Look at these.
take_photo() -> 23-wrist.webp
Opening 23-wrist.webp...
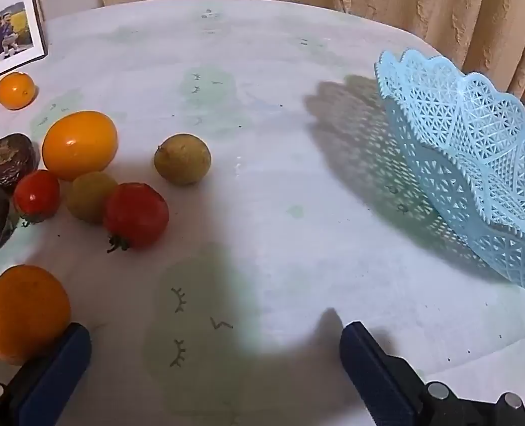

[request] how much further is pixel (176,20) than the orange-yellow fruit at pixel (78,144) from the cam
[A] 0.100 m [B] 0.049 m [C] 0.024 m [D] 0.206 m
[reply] [D]
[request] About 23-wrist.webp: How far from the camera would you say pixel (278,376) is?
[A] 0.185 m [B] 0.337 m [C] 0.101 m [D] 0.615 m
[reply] [C]
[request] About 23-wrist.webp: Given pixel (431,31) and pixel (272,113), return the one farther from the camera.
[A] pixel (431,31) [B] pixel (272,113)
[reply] [A]
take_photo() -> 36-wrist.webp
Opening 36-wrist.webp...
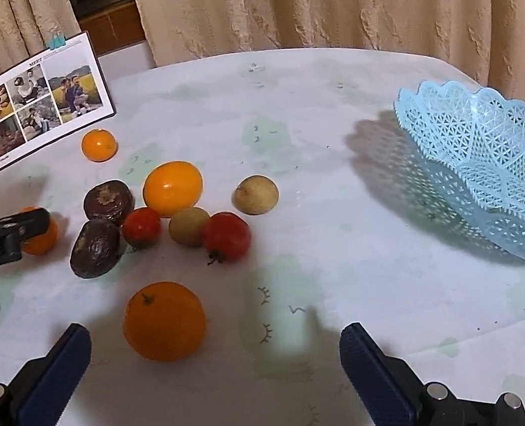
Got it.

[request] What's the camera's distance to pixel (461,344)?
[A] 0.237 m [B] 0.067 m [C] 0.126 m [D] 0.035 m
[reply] [C]
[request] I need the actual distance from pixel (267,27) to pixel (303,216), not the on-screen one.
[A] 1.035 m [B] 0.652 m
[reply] [B]
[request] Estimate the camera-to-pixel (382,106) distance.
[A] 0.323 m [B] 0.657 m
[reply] [A]
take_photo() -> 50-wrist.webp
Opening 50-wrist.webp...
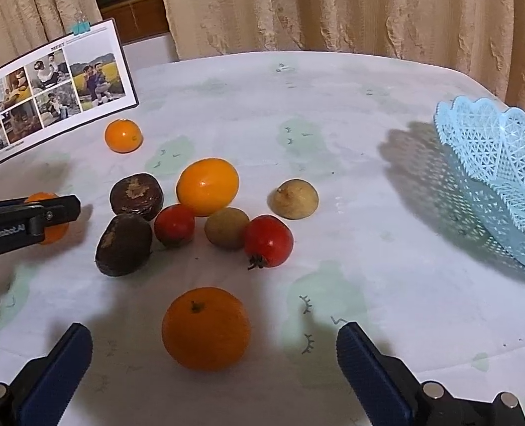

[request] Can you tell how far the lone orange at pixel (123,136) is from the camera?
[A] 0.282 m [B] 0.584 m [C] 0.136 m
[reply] [A]
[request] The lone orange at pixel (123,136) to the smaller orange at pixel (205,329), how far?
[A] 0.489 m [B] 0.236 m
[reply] [B]
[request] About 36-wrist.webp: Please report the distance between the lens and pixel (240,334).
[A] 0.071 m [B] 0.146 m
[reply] [B]
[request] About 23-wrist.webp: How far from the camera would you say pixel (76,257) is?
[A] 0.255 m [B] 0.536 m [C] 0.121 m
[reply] [C]
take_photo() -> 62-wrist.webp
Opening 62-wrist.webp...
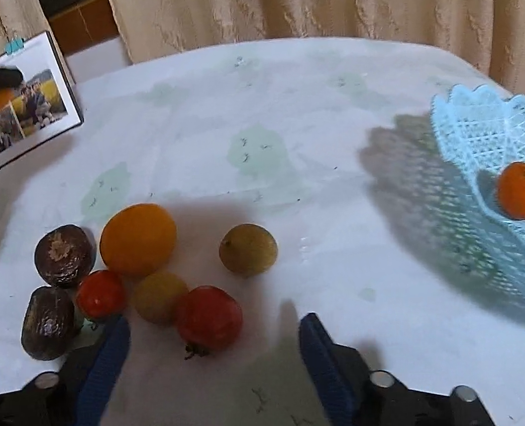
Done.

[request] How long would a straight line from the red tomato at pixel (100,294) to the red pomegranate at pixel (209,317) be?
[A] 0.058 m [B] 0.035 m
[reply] [A]
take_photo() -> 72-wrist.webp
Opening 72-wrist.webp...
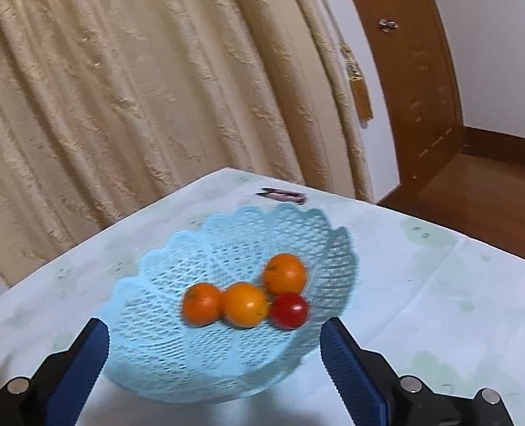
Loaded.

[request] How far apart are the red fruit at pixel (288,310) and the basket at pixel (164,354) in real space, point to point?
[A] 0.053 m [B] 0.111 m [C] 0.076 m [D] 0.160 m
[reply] [B]
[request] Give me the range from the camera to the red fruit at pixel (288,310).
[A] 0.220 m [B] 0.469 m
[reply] [A]
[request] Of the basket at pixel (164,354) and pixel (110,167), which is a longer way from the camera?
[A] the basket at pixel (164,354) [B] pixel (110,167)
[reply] [B]
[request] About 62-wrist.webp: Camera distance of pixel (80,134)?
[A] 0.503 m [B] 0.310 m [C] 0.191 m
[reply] [B]
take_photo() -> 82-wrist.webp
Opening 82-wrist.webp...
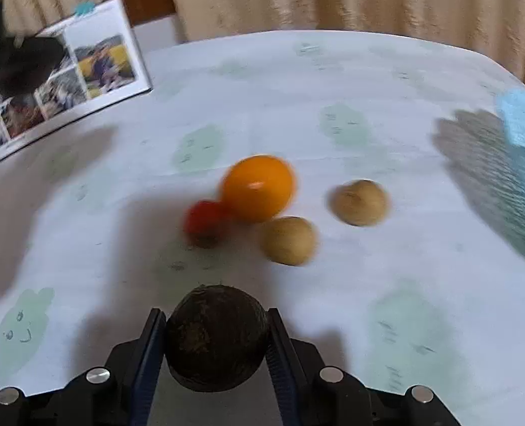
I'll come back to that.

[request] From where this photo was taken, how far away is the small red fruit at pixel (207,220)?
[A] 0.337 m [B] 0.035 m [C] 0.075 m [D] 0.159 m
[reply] [D]
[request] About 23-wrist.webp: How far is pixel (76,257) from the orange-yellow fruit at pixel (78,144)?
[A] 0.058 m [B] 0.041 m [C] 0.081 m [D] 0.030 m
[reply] [A]
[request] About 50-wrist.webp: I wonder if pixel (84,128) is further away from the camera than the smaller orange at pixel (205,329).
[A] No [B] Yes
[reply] [B]
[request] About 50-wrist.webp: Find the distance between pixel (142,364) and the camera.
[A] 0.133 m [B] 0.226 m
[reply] [A]
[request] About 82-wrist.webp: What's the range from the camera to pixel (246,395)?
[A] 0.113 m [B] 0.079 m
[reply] [A]
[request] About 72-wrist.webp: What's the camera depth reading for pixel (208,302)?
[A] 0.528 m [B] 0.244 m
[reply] [B]
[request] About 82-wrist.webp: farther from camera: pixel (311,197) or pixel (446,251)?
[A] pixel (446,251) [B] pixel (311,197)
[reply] [B]
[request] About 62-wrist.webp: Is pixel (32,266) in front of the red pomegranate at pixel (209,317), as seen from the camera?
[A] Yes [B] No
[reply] [B]
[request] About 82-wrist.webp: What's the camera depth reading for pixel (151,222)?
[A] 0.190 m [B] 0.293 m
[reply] [A]
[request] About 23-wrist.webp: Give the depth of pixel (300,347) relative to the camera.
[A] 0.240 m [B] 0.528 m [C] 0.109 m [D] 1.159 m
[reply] [C]
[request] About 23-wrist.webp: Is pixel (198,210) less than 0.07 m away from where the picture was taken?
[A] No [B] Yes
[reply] [A]
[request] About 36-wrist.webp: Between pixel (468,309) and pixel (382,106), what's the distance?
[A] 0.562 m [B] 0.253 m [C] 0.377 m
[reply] [B]
